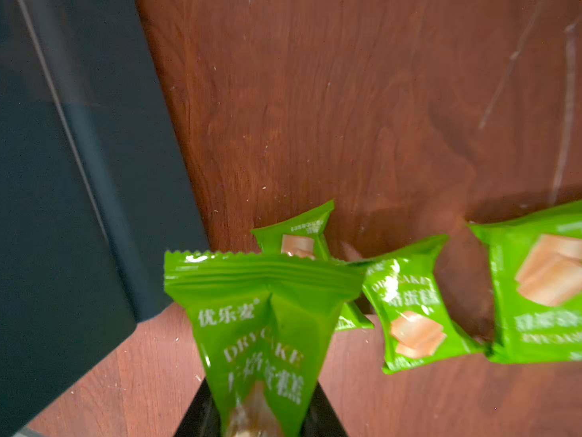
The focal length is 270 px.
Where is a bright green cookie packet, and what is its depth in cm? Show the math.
Location: (548, 249)
Endpoints: (540, 211), (553, 361)
Size in pixels = sqrt((553 - 540)**2 + (361 - 211)**2) = 151 px
True size ~ 6.9 cm
Distance = focal length * true size / size in pixels = 270 * 6.9 / 151 = 12.3 cm
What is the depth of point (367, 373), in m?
0.177
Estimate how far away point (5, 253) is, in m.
0.079
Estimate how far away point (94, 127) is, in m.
0.116
